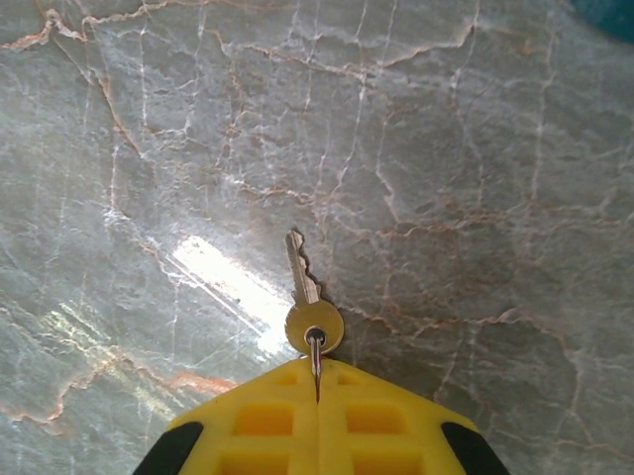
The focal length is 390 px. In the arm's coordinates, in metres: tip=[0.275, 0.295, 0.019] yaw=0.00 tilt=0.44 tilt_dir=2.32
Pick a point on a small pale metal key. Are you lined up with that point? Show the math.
Small pale metal key: pixel (313, 321)
Going straight down, the gripper lands at: (326, 373)
Error right in the image ~ -0.003 m
Error up in the image ~ 0.014 m
Image right, in the arm's axes = (cos(yaw), sin(yaw)) = (cos(0.00), sin(0.00)) = (1.000, 0.000)
Image up, in the arm's axes = (-sin(yaw), cos(yaw)) = (0.000, 1.000)
Move = error right * image right + error up * image up = -0.003 * (1.000, 0.000) + 0.014 * (0.000, 1.000) = (-0.003, 0.014) m
Goal = tip + move = (0.275, 0.295) + (-0.003, 0.014) = (0.272, 0.309) m
Distance to move = sqrt((-0.003)**2 + 0.014**2) = 0.014 m
Lined up (within 0.02 m)? 0.014 < 0.02, so yes
